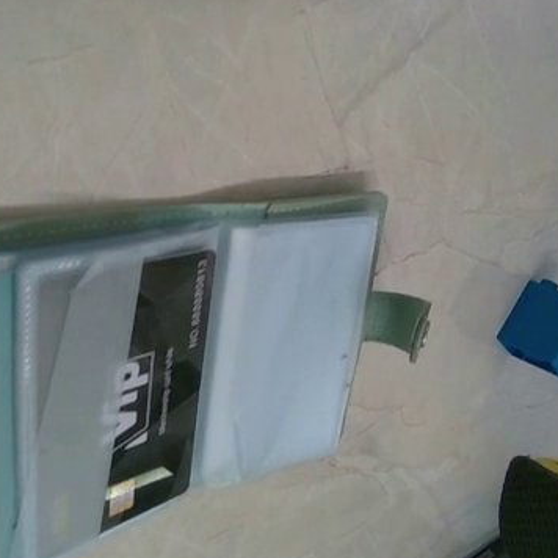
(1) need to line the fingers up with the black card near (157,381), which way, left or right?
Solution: left
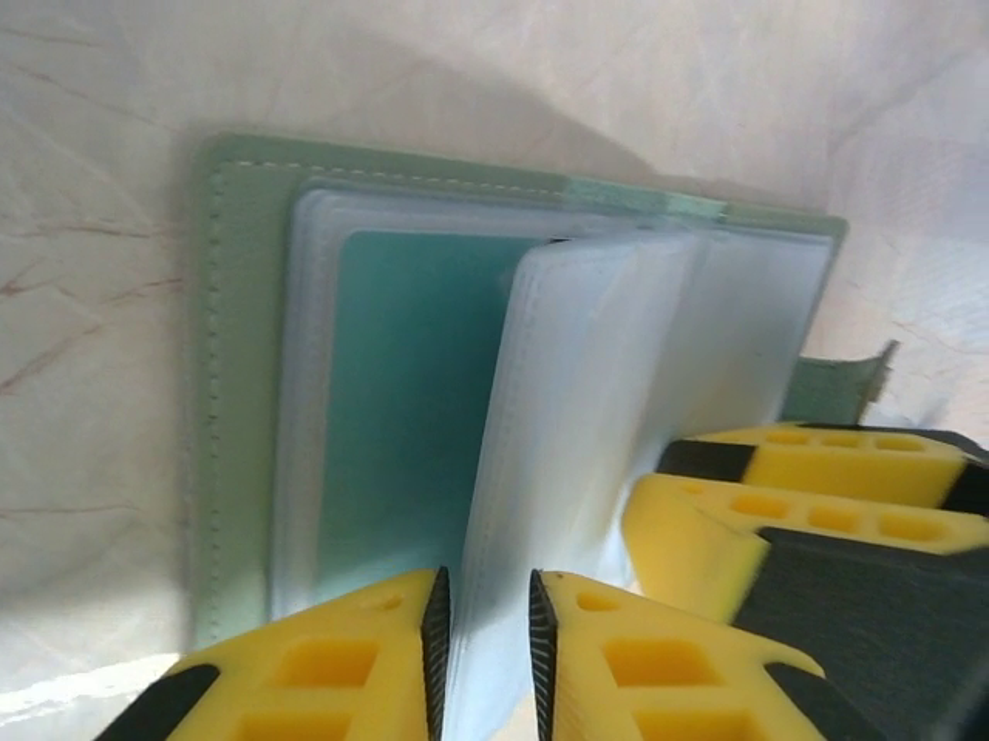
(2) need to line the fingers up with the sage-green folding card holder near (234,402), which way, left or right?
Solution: left
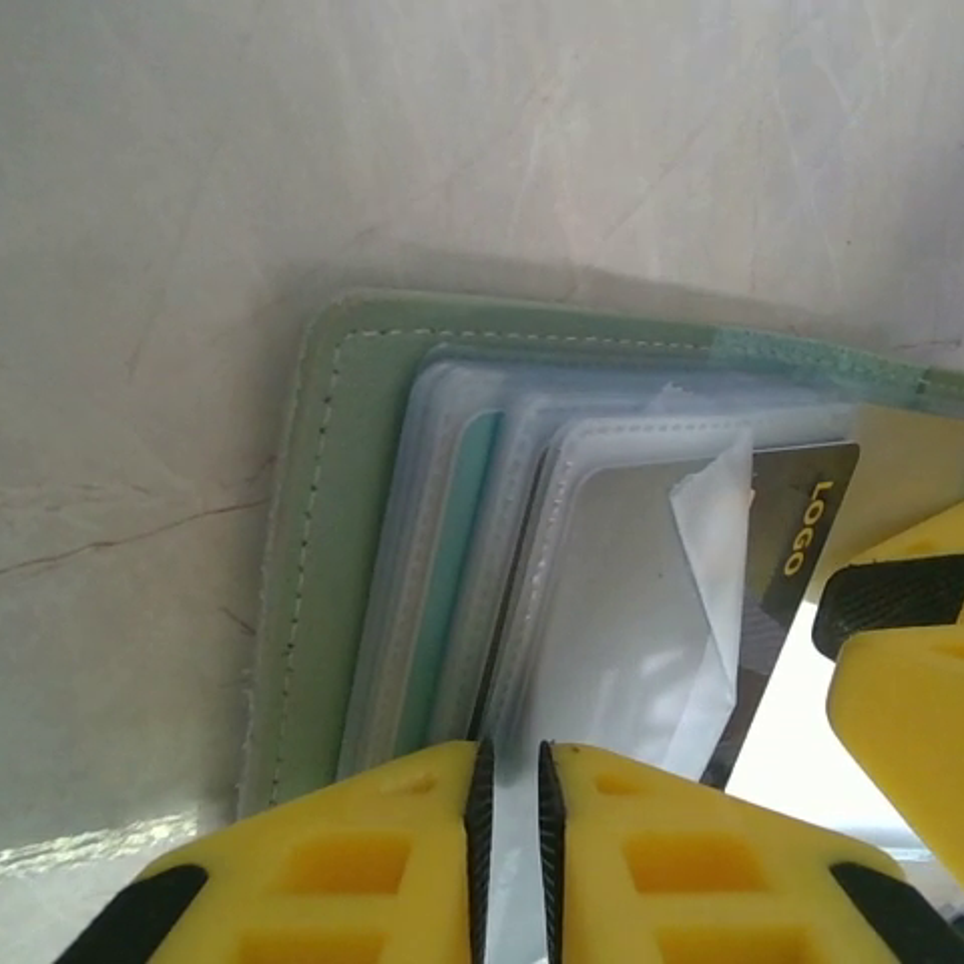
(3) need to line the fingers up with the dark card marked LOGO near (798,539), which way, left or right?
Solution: right
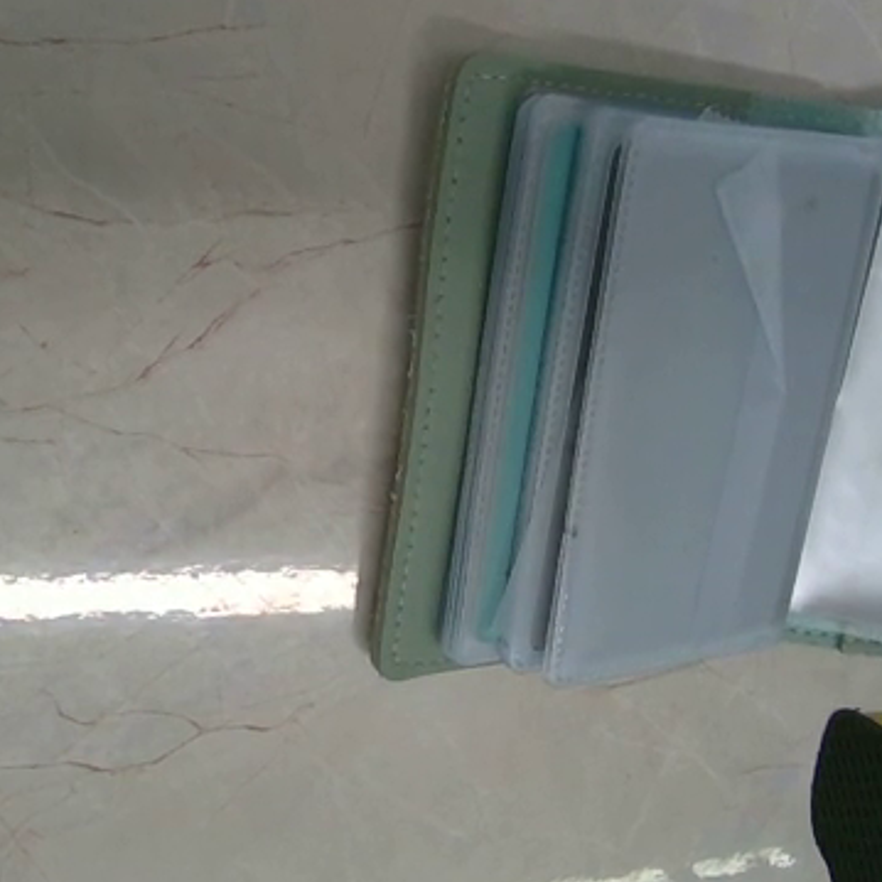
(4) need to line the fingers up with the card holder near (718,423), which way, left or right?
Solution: right
